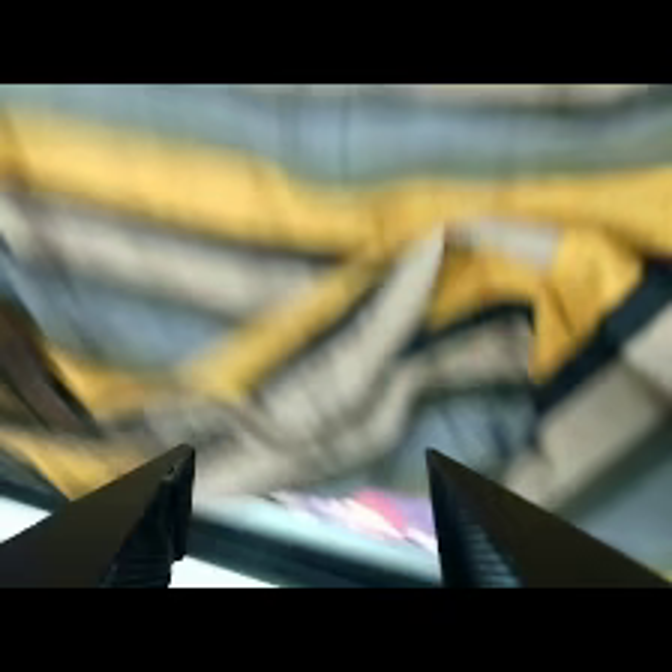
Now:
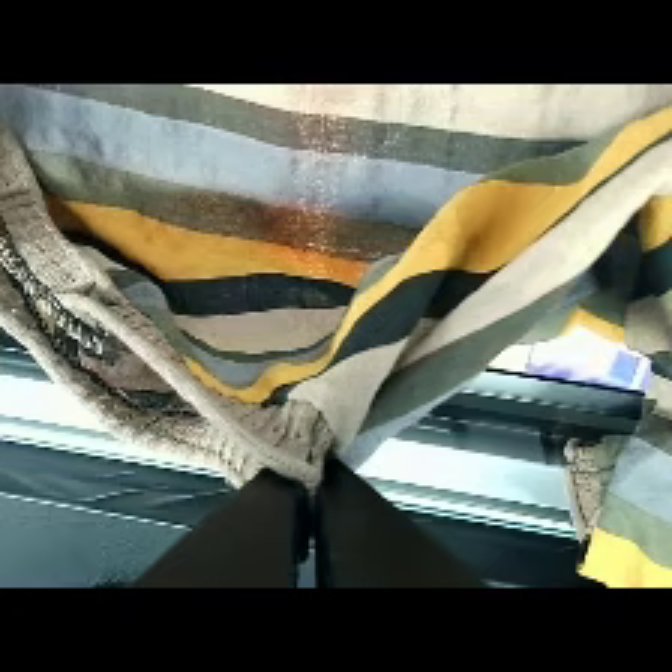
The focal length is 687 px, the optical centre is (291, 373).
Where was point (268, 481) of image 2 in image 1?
on the gripper
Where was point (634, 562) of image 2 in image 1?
out of view
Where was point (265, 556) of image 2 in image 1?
on the gripper
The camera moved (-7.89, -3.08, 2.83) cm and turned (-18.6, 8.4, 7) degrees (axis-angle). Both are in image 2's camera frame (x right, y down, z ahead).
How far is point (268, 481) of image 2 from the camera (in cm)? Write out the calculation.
In image 1: it moves with the camera, so can't triangulate
Estimated depth ≈ 13.5 cm
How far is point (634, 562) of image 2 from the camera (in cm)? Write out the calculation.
In image 1: out of view, so can't triangulate
Estimated depth ≈ 28.2 cm
